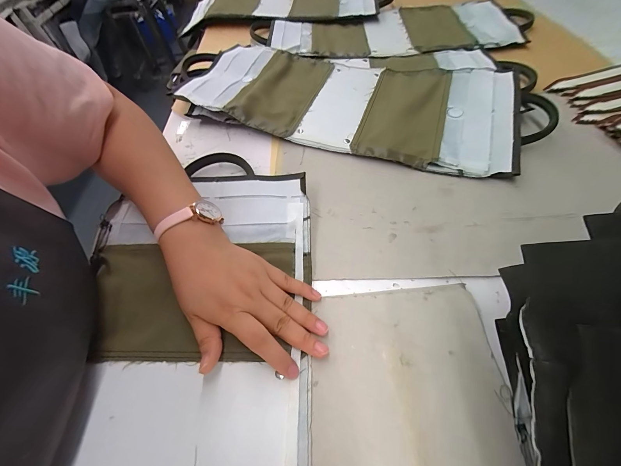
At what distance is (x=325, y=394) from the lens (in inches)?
8.88

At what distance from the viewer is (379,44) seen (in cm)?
67.5

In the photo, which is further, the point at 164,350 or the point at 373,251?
the point at 373,251

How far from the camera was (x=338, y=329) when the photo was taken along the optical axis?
0.838 feet

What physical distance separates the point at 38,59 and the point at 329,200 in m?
0.290

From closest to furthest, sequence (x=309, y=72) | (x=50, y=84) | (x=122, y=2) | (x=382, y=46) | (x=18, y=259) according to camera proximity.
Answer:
(x=18, y=259)
(x=50, y=84)
(x=309, y=72)
(x=382, y=46)
(x=122, y=2)

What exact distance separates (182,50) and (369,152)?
2683 mm

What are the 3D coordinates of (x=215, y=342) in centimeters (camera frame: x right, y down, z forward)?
(-8.0, 9.2, 23.1)

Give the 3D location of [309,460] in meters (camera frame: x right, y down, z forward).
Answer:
(0.000, 0.169, 0.202)

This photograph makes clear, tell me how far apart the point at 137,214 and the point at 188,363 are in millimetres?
193

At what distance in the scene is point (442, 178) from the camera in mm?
360

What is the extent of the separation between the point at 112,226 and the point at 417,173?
38.8cm

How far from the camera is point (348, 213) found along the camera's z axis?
33.4cm

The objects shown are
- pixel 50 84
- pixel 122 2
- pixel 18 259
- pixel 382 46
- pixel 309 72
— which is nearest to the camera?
pixel 18 259

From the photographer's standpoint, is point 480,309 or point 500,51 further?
point 500,51

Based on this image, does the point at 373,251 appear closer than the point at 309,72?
Yes

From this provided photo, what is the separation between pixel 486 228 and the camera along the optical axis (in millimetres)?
312

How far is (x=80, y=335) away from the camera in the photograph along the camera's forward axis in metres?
0.207

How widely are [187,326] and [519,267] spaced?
0.285 meters

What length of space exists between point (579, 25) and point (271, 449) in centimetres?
135.6

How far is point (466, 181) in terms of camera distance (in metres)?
0.354

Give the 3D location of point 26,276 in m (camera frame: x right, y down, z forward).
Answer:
(-0.187, 0.028, 0.180)

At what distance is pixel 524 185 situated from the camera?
13.50 inches
